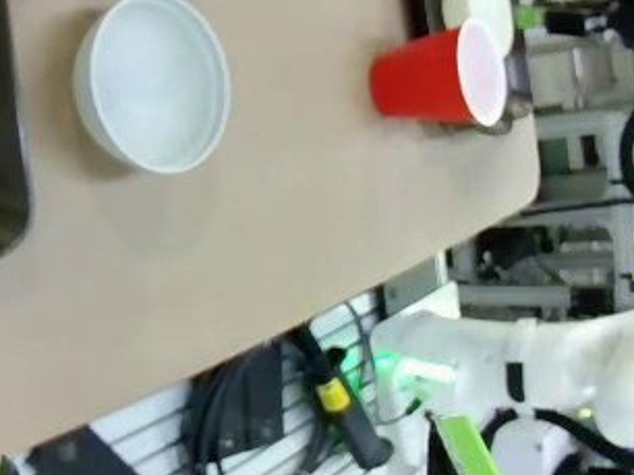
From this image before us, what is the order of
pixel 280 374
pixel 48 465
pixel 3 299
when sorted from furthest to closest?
1. pixel 280 374
2. pixel 48 465
3. pixel 3 299

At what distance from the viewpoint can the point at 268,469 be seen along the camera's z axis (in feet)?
3.059

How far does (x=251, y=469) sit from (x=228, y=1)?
57.7 centimetres

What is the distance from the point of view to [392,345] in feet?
3.768

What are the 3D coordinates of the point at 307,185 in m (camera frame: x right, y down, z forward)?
(-0.008, -0.047, 0.690)

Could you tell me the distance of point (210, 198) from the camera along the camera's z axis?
1.924 ft

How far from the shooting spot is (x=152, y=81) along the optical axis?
49.8cm

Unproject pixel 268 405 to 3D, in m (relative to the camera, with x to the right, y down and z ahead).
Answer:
(-0.054, 0.200, 0.883)

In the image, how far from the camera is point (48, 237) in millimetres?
465

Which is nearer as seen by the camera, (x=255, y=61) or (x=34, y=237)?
(x=34, y=237)

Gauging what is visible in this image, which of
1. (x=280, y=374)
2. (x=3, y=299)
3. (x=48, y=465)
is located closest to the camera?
(x=3, y=299)

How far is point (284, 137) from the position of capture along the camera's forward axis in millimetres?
661

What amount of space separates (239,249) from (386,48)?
1.036 feet

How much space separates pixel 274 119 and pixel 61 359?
0.285 m

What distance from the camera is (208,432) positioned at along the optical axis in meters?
0.799

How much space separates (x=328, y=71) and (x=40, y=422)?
1.385 ft

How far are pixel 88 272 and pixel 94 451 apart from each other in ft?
0.770

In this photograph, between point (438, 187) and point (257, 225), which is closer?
point (257, 225)

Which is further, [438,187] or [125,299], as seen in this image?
[438,187]

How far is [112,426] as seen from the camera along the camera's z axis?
69.7cm

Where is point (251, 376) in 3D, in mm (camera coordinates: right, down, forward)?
(-72, 159, 851)

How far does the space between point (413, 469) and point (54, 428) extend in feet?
3.023

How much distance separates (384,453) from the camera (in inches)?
42.17
